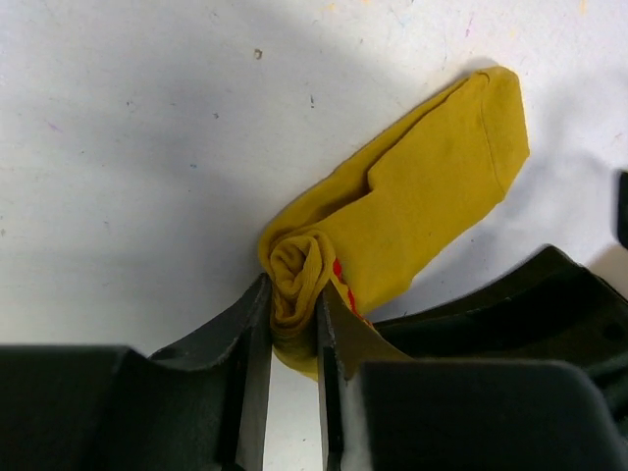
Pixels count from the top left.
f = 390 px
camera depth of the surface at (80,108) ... 99 mm.
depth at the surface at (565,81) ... 218 mm.
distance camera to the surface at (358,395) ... 32 mm.
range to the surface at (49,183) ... 103 mm.
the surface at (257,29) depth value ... 115 mm.
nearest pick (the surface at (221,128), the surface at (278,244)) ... The surface at (221,128).
